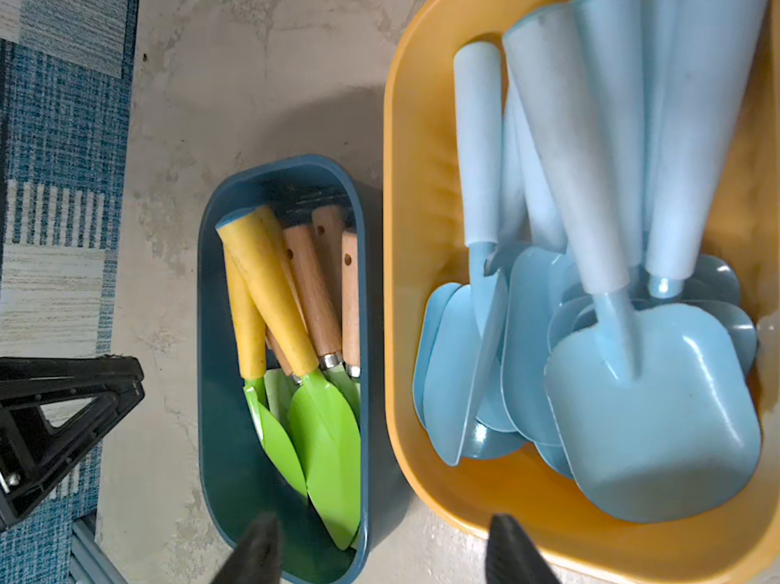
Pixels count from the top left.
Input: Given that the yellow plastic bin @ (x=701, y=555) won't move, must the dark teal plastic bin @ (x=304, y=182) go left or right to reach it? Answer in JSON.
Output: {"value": "right"}
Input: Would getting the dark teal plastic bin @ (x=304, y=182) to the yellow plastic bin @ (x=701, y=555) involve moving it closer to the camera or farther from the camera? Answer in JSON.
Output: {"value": "closer"}
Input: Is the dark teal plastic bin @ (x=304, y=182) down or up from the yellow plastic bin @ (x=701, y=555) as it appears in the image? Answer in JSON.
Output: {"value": "up"}
